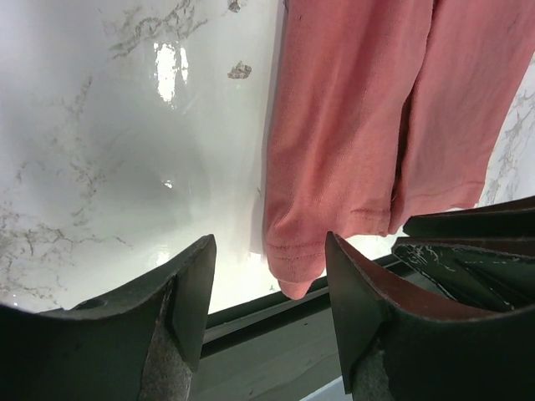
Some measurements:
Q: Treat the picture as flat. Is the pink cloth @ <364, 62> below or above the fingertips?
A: Above
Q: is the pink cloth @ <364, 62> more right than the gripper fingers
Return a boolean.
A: True
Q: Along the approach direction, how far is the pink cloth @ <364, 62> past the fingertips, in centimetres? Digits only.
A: 7.3
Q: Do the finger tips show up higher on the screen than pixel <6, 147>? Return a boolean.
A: False
